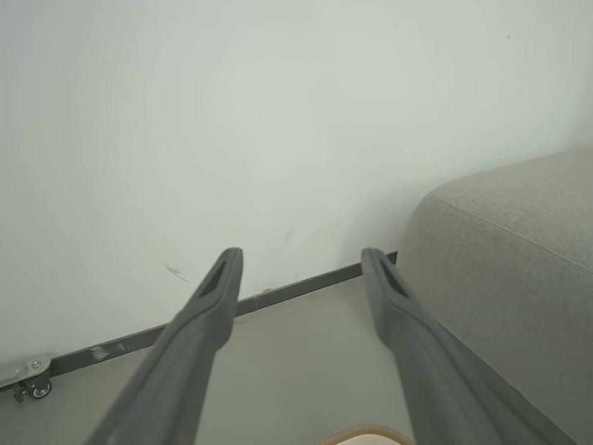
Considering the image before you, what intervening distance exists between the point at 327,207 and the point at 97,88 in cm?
51.1

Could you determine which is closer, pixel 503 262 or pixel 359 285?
pixel 503 262

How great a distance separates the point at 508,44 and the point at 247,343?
39.15 inches

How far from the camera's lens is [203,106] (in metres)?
0.56

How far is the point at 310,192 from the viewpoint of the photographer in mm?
721

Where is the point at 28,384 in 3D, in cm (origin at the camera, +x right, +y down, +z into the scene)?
(-53.8, 32.2, 57.4)

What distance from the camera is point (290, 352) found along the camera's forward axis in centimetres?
67.8

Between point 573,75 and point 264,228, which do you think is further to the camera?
point 573,75

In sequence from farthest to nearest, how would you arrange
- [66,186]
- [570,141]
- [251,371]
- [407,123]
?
[570,141]
[407,123]
[251,371]
[66,186]

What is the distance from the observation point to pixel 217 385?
612 mm

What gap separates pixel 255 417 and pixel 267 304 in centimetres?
29.8

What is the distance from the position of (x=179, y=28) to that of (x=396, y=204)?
0.64 meters

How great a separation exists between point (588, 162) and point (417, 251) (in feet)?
1.30

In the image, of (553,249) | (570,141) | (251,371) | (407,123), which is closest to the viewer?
(553,249)

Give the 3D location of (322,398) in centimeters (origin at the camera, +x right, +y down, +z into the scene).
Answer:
(5.1, 35.2, 57.5)

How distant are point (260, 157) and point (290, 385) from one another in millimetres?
481

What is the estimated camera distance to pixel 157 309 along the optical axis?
69.2cm

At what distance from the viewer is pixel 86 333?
2.119 feet

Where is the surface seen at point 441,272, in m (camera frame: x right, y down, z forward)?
(0.271, 0.094, 0.544)

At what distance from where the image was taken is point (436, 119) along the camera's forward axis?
0.77 m

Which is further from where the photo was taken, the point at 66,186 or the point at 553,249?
the point at 66,186

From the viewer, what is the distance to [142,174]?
0.57m

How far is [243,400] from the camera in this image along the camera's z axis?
579 mm
